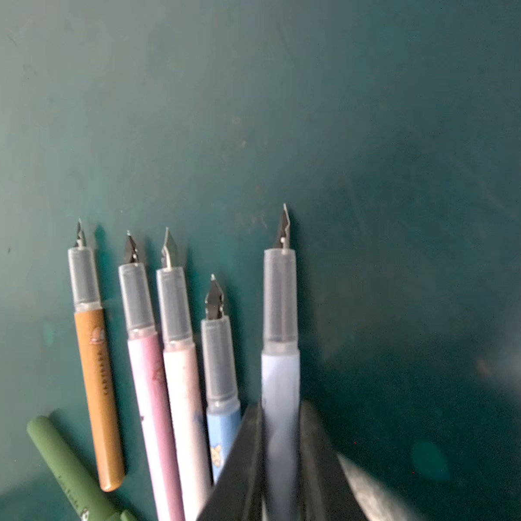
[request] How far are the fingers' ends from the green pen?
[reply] Straight-line range from the fingertips to the green pen: 13.1 cm.
